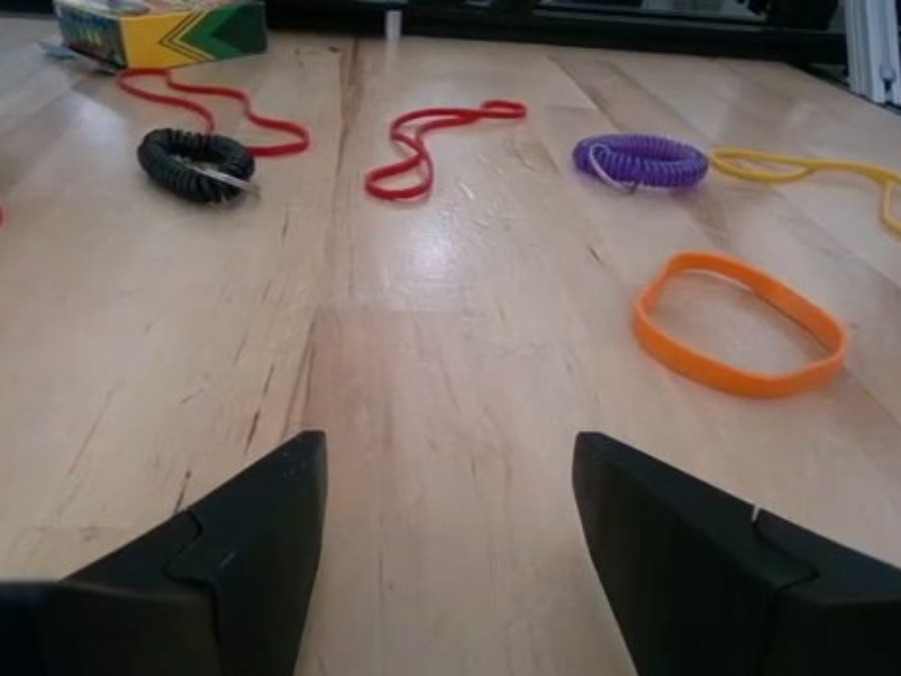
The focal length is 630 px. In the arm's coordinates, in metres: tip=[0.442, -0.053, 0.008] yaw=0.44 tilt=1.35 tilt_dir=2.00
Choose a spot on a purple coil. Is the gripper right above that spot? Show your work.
Purple coil: at (635, 162)
Spot straight below the gripper: (449, 517)
Gap right in the picture ≈ 0.086 m
Gap up in the picture ≈ 0.173 m
Picture right, in the arm's axes = (cos(yaw), sin(yaw)) = (cos(0.44), sin(0.44)) = (0.905, 0.426)
Picture up, in the arm's axes = (-sin(yaw), cos(yaw)) = (-0.426, 0.905)
Move = gap right × picture right + gap up × picture up = 0.086 × (0.905, 0.426) + 0.173 × (-0.426, 0.905) = (0.004, 0.193) m
Goal = tip + move = (0.442, -0.053) + (0.004, 0.193) = (0.446, 0.140) m
Length of the move = √(0.004² + 0.193²) = 0.193 m
Lined up (within 0.02 m)? 0.193 ≥ 0.02, so no
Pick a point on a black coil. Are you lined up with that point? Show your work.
Black coil: at (173, 148)
Spot straight below the gripper: (449, 517)
Gap right in the picture ≈ -0.097 m
Gap up in the picture ≈ 0.163 m
Picture right, in the arm's axes = (cos(yaw), sin(yaw)) = (cos(0.44), sin(0.44)) = (0.905, 0.426)
Picture up, in the arm's axes = (-sin(yaw), cos(yaw)) = (-0.426, 0.905)
Move = gap right × picture right + gap up × picture up = -0.097 × (0.905, 0.426) + 0.163 × (-0.426, 0.905) = (-0.157, 0.106) m
Goal = tip + move = (0.442, -0.053) + (-0.157, 0.106) = (0.285, 0.053) m
Length of the move = √((-0.157)² + 0.106²) = 0.189 m
Lined up (within 0.02 m)? 0.189 ≥ 0.02, so no
